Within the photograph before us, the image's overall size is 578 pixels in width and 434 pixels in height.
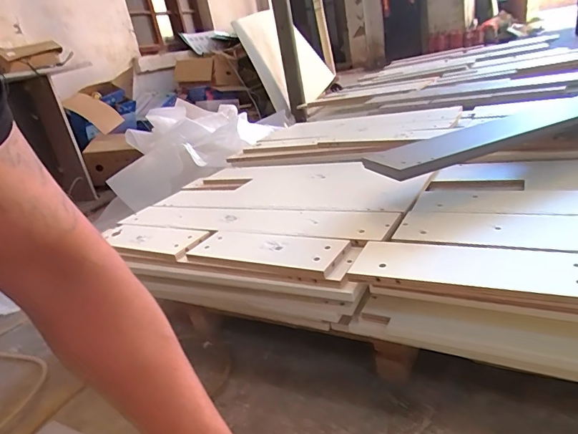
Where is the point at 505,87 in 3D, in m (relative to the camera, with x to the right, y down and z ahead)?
(1.039, -0.620, 1.949)

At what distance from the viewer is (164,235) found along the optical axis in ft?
3.37

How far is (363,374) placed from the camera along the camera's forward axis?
2.828 feet

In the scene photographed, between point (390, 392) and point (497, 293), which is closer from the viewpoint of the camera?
point (497, 293)

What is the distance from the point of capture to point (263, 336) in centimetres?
104.9

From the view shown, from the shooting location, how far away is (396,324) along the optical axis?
0.72 m

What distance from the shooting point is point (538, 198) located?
2.628ft

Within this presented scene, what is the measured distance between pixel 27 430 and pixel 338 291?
2.524ft

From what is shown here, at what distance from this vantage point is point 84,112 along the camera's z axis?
2.49m

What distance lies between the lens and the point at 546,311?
57.0 cm

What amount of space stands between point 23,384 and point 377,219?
983mm

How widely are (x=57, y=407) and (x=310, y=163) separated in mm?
972

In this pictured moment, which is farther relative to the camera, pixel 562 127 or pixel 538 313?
pixel 562 127

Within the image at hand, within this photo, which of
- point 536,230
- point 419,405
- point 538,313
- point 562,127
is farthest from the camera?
point 562,127

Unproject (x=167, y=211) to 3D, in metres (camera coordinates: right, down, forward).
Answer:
(-0.350, -0.015, 1.170)

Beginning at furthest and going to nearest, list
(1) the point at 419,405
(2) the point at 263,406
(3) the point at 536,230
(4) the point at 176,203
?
(4) the point at 176,203 > (2) the point at 263,406 > (1) the point at 419,405 > (3) the point at 536,230

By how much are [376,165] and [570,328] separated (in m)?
0.45

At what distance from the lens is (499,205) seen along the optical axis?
83.3cm

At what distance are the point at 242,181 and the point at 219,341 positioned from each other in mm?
554

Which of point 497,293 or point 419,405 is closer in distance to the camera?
point 497,293

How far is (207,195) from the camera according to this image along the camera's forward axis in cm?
127.7

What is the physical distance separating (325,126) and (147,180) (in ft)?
3.47

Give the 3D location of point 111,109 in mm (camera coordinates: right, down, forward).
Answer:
(-1113, -672, 2551)
